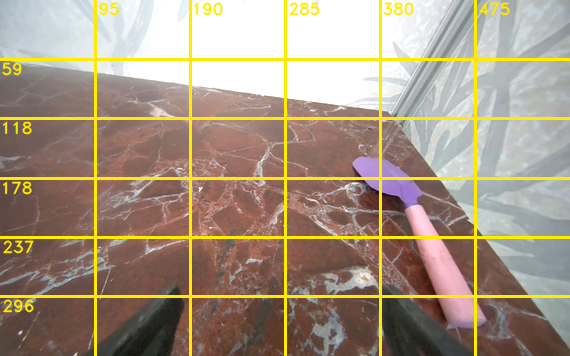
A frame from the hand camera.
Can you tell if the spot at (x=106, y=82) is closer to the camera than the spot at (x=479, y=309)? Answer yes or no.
No
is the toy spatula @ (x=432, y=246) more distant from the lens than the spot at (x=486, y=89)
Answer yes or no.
No
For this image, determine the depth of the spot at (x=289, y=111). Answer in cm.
37.4 cm, roughly.
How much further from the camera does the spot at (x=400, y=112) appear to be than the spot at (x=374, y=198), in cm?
The spot at (x=400, y=112) is 19.4 cm farther back.
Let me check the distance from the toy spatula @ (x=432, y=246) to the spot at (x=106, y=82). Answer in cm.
51.8 cm
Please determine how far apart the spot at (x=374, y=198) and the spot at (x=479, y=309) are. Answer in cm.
Approximately 13.0 cm.
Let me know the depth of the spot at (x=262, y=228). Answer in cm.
The spot at (x=262, y=228) sits about 20.8 cm away.
